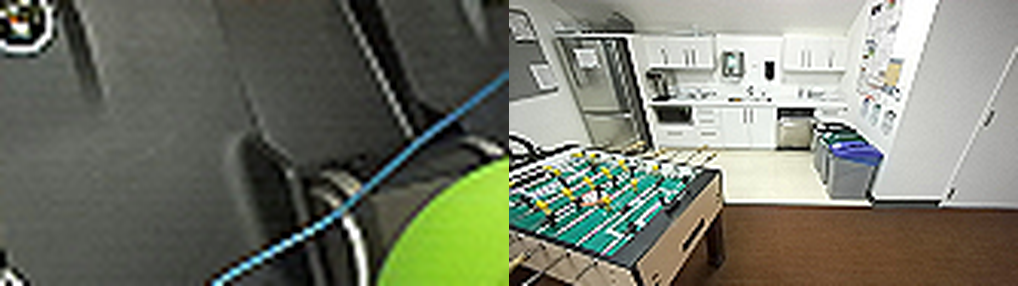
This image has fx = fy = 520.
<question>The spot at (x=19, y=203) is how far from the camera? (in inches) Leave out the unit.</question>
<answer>15.8</answer>
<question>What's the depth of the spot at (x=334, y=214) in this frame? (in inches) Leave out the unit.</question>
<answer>14.7</answer>
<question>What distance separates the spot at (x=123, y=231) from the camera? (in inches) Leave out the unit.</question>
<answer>16.3</answer>
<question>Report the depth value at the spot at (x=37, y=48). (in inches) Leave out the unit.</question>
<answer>17.2</answer>
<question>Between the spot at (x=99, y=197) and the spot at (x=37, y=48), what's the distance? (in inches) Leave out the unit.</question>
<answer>5.2</answer>
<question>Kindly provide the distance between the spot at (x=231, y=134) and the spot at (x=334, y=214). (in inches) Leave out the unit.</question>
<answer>5.5</answer>
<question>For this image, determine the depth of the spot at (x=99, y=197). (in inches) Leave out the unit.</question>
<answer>16.5</answer>
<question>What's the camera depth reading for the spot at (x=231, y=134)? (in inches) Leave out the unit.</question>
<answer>18.5</answer>
